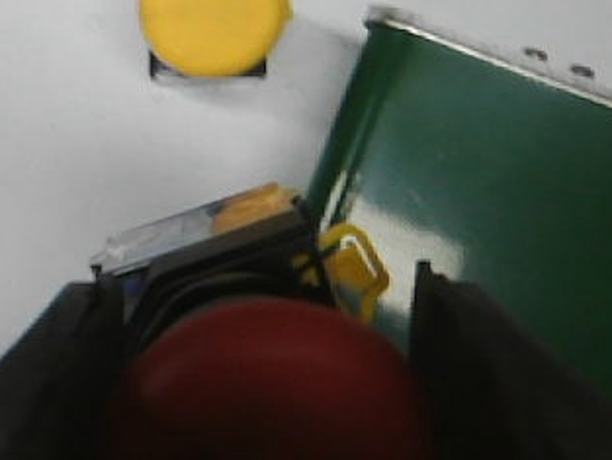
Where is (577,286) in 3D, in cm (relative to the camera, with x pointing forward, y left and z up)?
(25.7, -7.1, -1.4)

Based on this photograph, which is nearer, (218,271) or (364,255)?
(218,271)

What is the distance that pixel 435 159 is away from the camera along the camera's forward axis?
0.25 meters

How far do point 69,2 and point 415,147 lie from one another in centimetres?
13.2

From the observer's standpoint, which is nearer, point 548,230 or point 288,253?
point 288,253

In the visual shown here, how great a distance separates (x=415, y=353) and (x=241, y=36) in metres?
0.13

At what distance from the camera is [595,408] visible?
0.301 feet

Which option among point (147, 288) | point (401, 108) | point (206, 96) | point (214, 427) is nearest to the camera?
point (214, 427)

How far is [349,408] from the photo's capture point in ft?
0.35

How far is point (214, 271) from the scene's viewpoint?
0.14 meters

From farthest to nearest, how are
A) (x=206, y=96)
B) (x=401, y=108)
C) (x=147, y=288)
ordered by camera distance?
(x=206, y=96) → (x=401, y=108) → (x=147, y=288)

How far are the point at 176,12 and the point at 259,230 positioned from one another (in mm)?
110

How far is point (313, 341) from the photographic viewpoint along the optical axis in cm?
10.7

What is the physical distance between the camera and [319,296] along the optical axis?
14.5cm

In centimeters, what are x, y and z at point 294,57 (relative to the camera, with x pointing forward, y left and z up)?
(31.7, 0.4, 5.7)

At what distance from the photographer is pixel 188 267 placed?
0.14m

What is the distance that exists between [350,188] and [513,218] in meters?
0.04

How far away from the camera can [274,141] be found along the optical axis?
0.32 meters

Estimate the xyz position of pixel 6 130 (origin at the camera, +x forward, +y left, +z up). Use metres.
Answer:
(0.308, 0.098, 0.032)

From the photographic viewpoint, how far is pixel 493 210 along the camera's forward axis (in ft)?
0.83

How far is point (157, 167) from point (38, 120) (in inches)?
1.65

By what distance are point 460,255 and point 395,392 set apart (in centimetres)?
14.8

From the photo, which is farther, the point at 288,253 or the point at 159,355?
the point at 288,253
